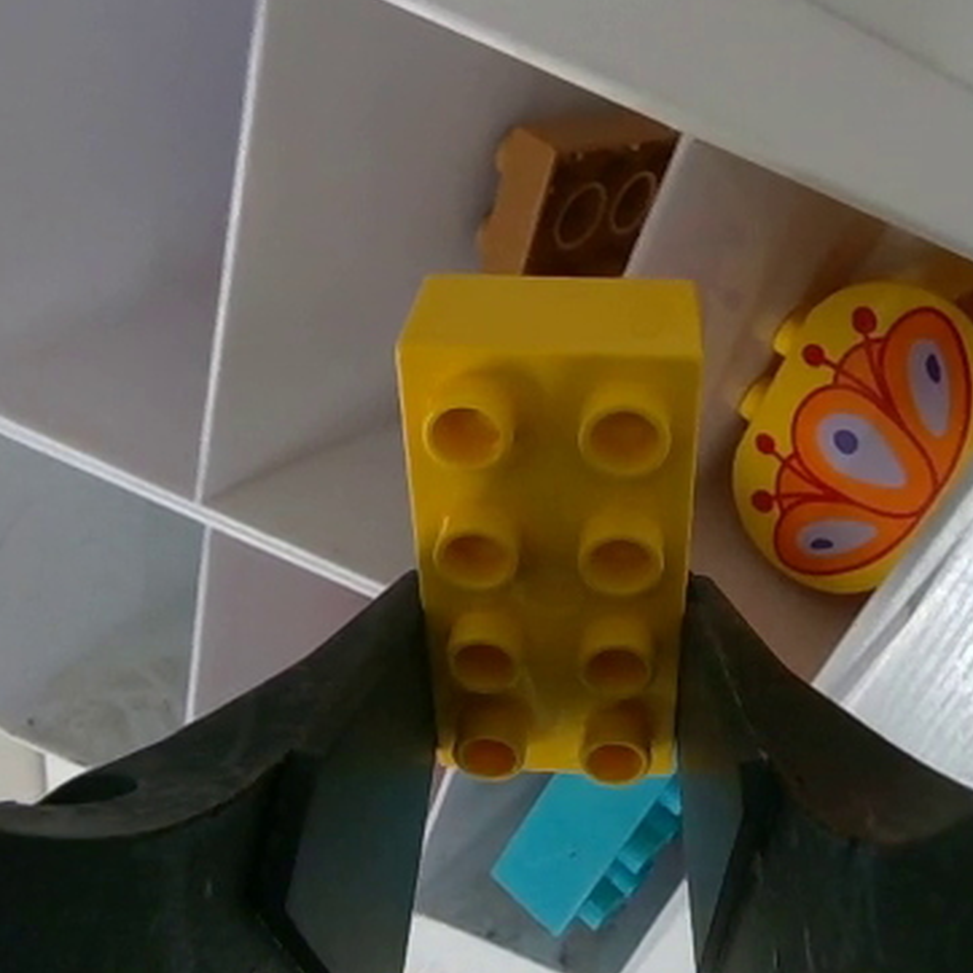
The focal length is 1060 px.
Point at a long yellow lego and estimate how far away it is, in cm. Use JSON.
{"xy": [544, 514], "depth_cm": 11.9}
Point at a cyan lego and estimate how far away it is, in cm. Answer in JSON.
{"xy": [589, 845], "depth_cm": 20.6}
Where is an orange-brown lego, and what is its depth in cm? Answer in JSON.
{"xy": [581, 200], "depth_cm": 18.4}
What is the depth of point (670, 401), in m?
0.11
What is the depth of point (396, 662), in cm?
11.3
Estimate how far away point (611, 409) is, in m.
0.11
